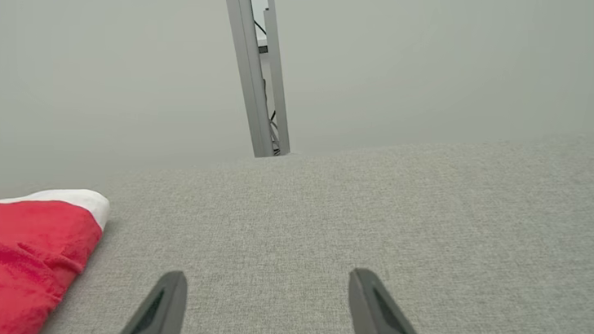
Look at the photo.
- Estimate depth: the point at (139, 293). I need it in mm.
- I'd say 230 mm.
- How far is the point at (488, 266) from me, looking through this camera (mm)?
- Looks like 234 mm.
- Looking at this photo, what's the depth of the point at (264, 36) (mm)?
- That's 673 mm.
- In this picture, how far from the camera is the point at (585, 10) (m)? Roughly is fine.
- Looks like 0.64 m.
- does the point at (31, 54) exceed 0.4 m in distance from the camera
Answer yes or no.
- yes
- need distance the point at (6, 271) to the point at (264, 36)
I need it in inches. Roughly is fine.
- Around 21 in.
